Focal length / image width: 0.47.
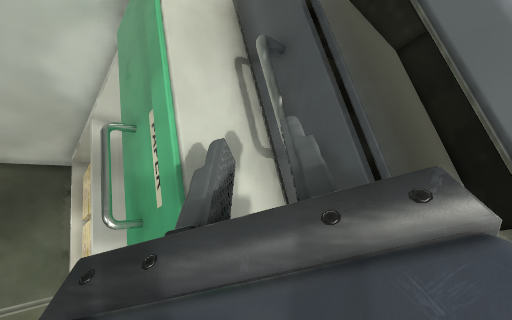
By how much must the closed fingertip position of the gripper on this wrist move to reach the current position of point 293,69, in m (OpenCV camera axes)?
(0.037, -0.079, 0.090)

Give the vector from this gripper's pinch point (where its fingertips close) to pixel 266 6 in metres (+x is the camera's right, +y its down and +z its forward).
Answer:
(0.012, -0.163, 0.125)

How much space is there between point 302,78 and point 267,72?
4.0 centimetres

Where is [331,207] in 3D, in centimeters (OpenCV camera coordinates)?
(1.9, 1.2, 6.3)

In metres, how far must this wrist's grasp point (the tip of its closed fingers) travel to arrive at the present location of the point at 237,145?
0.081

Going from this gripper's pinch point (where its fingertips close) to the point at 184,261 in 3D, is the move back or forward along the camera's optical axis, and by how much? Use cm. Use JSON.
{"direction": "back", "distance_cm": 9.1}

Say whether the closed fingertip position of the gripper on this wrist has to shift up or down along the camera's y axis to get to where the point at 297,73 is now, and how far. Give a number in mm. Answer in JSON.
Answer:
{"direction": "up", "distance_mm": 73}

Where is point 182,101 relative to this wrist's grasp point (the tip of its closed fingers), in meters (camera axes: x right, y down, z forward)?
(-0.063, -0.039, 0.055)

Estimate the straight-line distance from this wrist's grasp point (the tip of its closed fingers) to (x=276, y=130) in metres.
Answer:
0.105

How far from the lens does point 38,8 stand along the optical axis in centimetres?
38.4

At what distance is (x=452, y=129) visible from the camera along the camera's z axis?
43.3 cm

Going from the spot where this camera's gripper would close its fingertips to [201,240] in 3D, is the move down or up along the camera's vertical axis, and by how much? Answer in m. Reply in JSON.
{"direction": "down", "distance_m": 0.034}

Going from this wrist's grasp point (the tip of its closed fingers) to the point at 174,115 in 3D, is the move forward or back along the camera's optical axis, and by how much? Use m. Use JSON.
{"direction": "forward", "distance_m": 0.047}

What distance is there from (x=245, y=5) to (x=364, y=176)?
0.258 metres

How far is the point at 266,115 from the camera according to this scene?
269mm

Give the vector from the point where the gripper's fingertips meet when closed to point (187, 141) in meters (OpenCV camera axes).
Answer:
(-0.055, -0.003, 0.042)

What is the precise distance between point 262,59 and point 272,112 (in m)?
0.058

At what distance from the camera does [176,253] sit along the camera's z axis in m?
0.067

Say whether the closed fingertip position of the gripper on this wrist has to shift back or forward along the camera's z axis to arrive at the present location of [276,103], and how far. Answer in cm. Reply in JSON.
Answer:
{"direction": "forward", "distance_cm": 5.1}

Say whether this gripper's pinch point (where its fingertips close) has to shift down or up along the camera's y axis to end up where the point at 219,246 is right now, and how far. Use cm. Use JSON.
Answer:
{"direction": "down", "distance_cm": 3.4}
